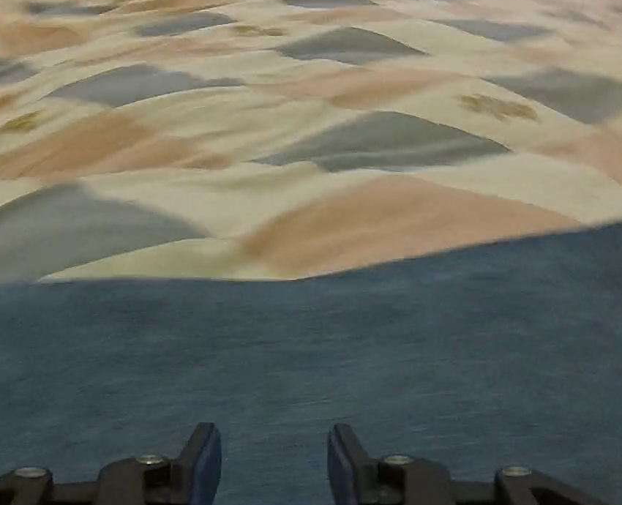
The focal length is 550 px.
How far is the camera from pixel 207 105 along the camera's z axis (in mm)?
487

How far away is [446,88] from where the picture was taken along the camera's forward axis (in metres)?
0.51

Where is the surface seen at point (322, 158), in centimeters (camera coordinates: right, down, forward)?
(0.9, -7.1, 41.0)

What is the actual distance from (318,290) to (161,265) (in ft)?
0.29

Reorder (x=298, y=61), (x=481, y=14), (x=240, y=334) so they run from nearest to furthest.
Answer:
(x=240, y=334)
(x=298, y=61)
(x=481, y=14)

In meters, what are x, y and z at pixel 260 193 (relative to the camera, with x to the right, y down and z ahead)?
(-0.033, -0.039, 0.362)

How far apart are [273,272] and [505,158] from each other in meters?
0.23

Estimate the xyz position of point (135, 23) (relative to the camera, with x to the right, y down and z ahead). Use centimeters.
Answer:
(-25.9, -35.3, 74.8)

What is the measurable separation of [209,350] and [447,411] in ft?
0.34

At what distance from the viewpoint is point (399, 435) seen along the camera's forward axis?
20.1 cm

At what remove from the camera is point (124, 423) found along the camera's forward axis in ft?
0.66

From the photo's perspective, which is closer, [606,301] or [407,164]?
[606,301]

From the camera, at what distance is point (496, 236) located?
1.014 ft

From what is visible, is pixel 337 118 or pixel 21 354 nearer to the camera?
pixel 21 354

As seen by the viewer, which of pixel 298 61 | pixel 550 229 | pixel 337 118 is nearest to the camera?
pixel 550 229

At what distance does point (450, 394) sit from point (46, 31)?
0.78 meters

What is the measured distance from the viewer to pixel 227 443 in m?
0.20

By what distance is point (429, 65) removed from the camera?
1.919 ft

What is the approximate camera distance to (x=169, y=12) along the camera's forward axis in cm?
77.9

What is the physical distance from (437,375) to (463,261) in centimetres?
7.0

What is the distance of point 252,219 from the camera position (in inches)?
13.14

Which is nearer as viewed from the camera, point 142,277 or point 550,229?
point 142,277

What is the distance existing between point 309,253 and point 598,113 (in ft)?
1.29
